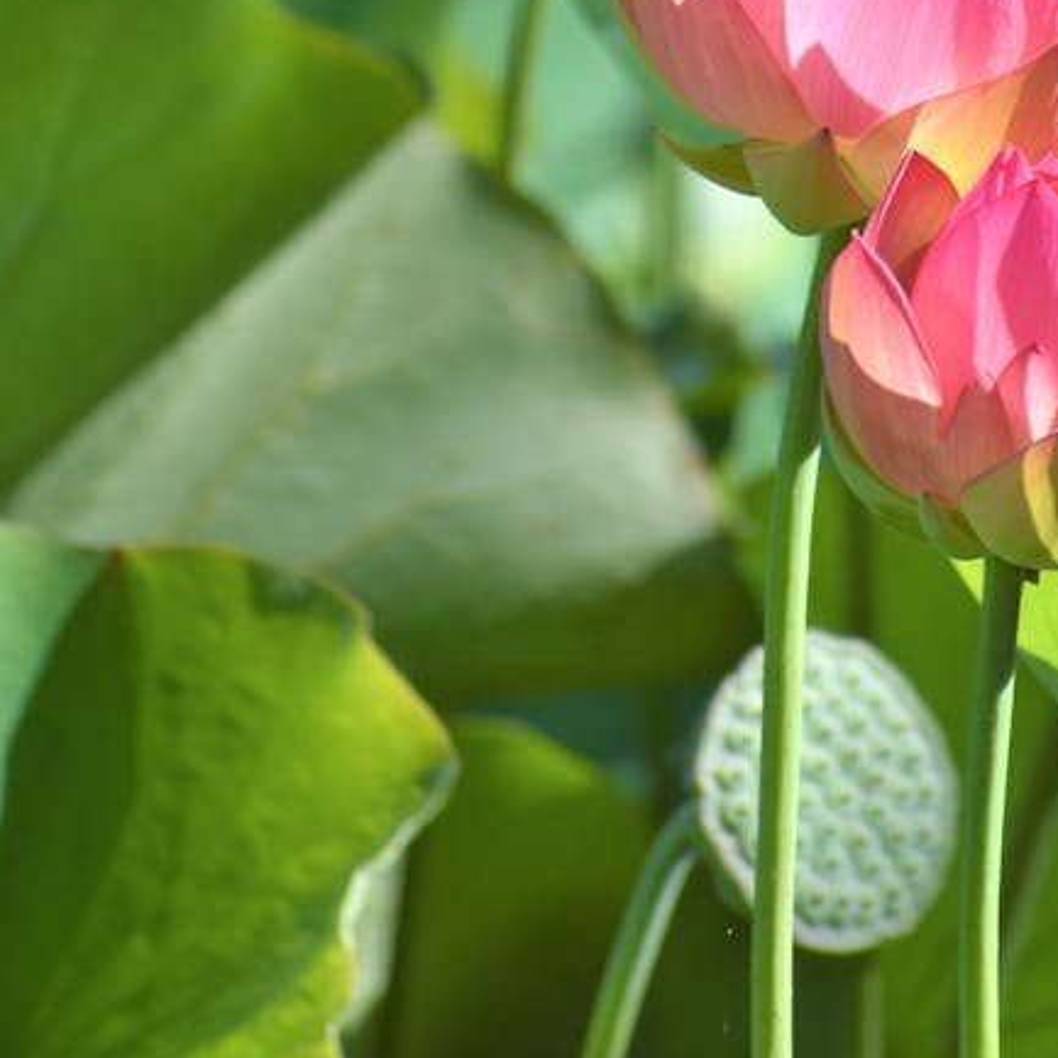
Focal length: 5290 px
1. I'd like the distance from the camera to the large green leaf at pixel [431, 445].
1.61 m
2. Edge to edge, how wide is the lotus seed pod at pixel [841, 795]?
0.09 m
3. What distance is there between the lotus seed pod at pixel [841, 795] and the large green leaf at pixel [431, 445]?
0.23 m
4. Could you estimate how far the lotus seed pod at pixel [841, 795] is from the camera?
1.43 m
